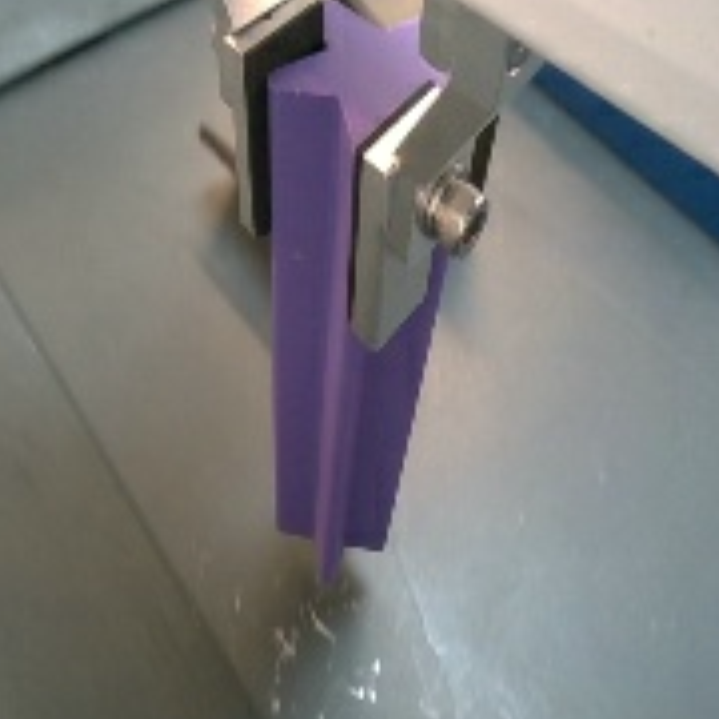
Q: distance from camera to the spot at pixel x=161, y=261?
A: The depth is 33.7 centimeters.
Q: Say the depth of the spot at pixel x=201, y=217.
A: Roughly 35.5 centimeters.
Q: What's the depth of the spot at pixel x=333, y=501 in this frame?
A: The depth is 19.7 centimeters.
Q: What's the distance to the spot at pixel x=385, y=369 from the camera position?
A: About 16.9 centimeters from the camera.
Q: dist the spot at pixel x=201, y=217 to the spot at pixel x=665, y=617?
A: 27.3 centimeters or so.
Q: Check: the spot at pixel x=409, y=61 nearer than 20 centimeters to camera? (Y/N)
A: Y
